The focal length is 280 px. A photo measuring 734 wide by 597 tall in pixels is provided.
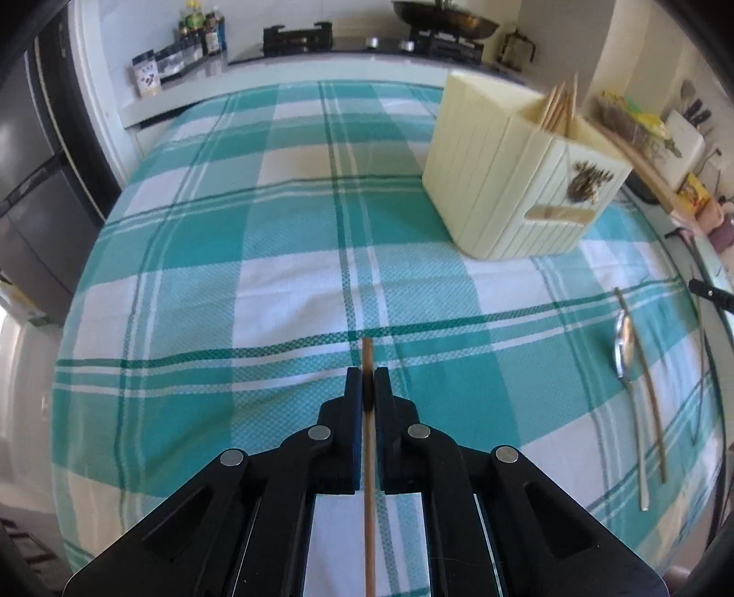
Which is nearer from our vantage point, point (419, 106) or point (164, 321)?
point (164, 321)

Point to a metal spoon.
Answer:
(624, 367)

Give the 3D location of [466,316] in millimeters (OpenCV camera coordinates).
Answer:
(73, 9, 194)

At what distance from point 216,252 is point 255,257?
0.037 m

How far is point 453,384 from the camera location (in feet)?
0.550

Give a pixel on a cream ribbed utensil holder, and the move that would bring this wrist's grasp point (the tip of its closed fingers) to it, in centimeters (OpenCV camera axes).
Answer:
(519, 184), offset (10.0, -11.2, 2.2)

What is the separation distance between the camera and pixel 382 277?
0.669 feet

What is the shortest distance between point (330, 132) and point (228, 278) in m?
0.244

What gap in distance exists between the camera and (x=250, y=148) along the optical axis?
0.953ft

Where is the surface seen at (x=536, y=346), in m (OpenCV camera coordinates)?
(0.130, 0.032, 0.185)

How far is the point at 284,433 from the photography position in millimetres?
145

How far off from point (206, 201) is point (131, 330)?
0.474ft

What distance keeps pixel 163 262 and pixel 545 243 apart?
33.4cm

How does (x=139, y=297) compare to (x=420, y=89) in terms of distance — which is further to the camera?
(x=420, y=89)

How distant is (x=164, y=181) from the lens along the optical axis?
258mm

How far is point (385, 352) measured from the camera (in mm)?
176

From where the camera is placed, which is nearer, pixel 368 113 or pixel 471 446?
pixel 471 446

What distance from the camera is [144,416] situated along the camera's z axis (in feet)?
0.445

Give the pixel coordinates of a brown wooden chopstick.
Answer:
[367,353]

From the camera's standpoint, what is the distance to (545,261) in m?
0.230
